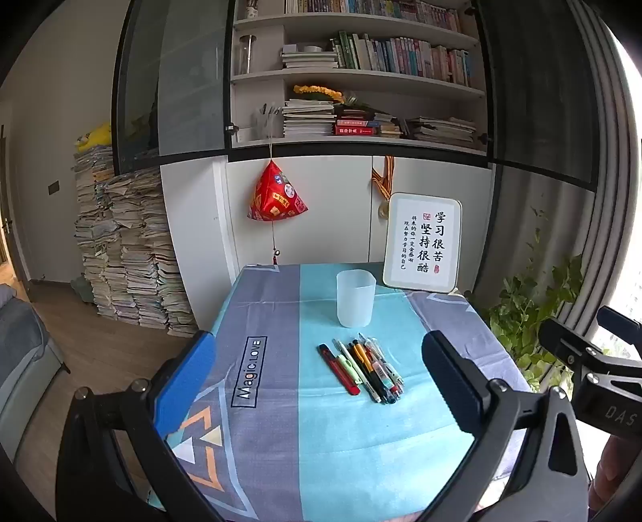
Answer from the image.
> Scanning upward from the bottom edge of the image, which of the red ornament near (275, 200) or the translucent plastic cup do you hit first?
the translucent plastic cup
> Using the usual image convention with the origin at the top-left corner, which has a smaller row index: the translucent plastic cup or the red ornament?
the red ornament
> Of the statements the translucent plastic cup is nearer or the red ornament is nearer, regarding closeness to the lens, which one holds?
the translucent plastic cup is nearer
